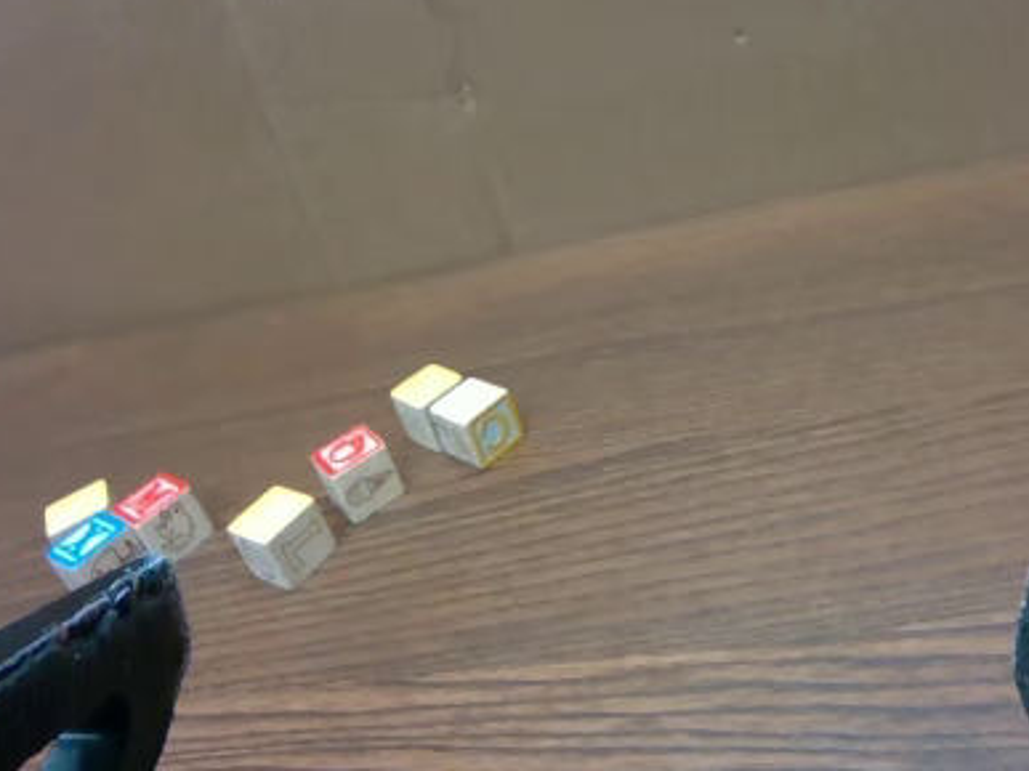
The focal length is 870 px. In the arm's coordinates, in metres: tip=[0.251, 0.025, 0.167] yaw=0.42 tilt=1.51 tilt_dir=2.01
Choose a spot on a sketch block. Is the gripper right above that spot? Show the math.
Sketch block: at (280, 533)
Spot straight below the gripper: below the picture
Error right in the picture ~ -0.186 m
Error up in the picture ~ 0.216 m
Picture right, in the arm's axes = (cos(yaw), sin(yaw)) = (cos(0.42), sin(0.42)) = (0.913, 0.408)
Picture up, in the arm's axes = (-sin(yaw), cos(yaw)) = (-0.408, 0.913)
Move = error right * picture right + error up * picture up = -0.186 * (0.913, 0.408) + 0.216 * (-0.408, 0.913) = (-0.258, 0.121) m
Goal = tip + move = (0.251, 0.025) + (-0.258, 0.121) = (-0.007, 0.146) m
Distance to move = sqrt((-0.258)**2 + 0.121**2) = 0.285 m
Lined up (within 0.02 m)? 0.285 >= 0.02, so no
